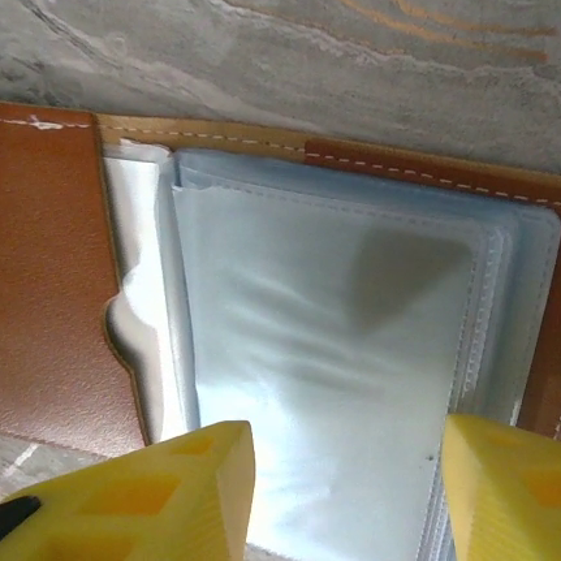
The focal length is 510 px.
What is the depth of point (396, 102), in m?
0.087
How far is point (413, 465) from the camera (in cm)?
11.3
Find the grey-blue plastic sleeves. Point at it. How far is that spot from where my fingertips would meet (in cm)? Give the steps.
Where the fingertips would meet: at (348, 441), depth ≈ 9.3 cm
Grey-blue plastic sleeves: at (341, 327), depth ≈ 10.3 cm
Forward = object depth − fingertip depth = 10.3 − 9.3 = 1.0 cm
Right of the fingertips ≈ -0.1 cm
Down from the fingertips ≈ -2.0 cm
Straight-line distance = √(forward² + right² + down²) = √(1.0² + (-0.1)² + (-2.0)²) = 2.2 cm
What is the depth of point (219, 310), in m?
0.112
